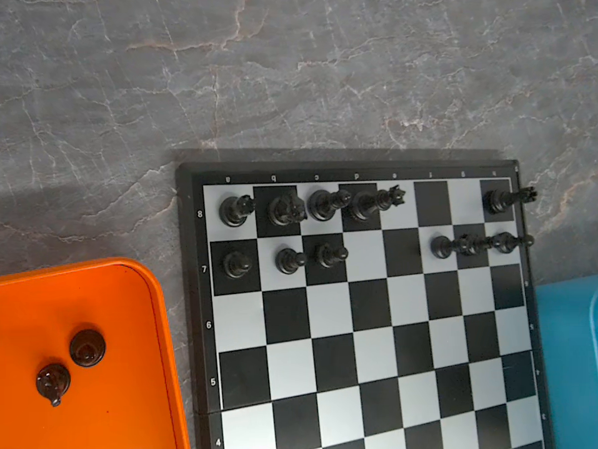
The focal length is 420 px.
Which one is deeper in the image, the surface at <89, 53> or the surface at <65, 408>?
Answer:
surface at <89, 53>
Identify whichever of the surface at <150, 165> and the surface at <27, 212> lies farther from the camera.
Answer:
surface at <150, 165>
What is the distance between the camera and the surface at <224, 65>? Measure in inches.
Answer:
11.4
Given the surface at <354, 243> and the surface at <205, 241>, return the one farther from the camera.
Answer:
surface at <354, 243>
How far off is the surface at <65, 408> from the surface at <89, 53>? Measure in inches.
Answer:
7.9
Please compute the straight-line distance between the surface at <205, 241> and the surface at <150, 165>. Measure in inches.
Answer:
2.3
